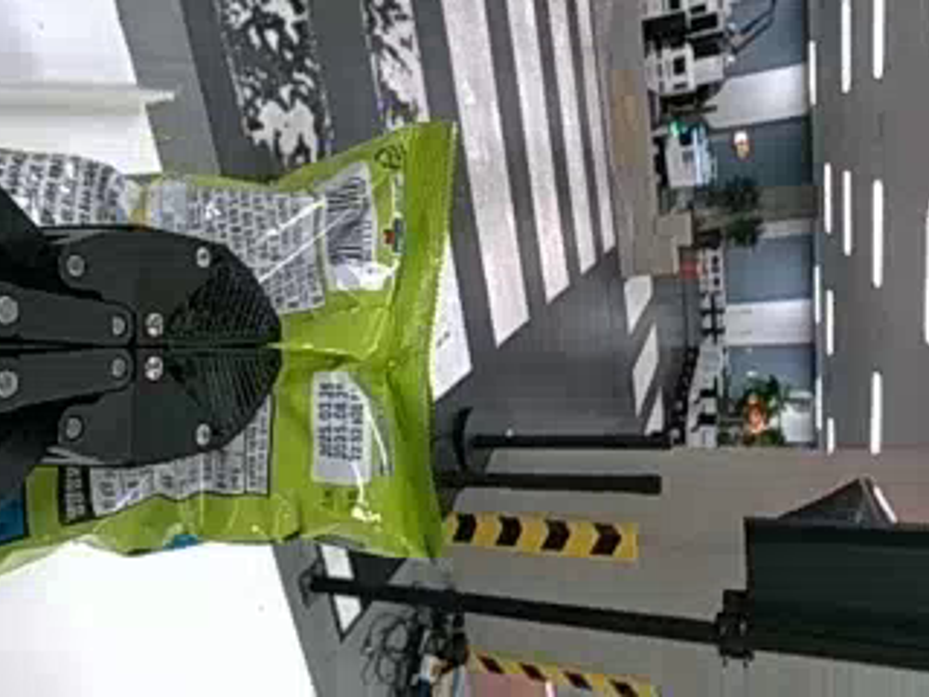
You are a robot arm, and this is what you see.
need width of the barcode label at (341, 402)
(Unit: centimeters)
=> 1.6 centimeters.
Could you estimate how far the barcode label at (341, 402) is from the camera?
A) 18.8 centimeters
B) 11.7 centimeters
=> A) 18.8 centimeters
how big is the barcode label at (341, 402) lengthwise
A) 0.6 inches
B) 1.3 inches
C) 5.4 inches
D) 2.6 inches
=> B) 1.3 inches
